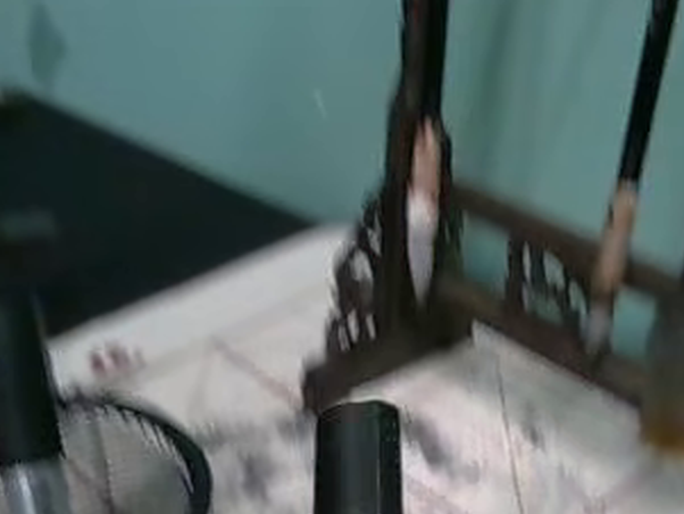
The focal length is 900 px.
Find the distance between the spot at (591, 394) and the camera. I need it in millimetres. about 349 millimetres
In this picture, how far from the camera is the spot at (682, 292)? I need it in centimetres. about 26.8 centimetres
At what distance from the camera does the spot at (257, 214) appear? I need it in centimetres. about 49.7 centimetres
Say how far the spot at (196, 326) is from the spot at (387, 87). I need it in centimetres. about 19.5 centimetres
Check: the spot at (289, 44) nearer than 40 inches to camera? yes
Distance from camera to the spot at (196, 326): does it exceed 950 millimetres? no
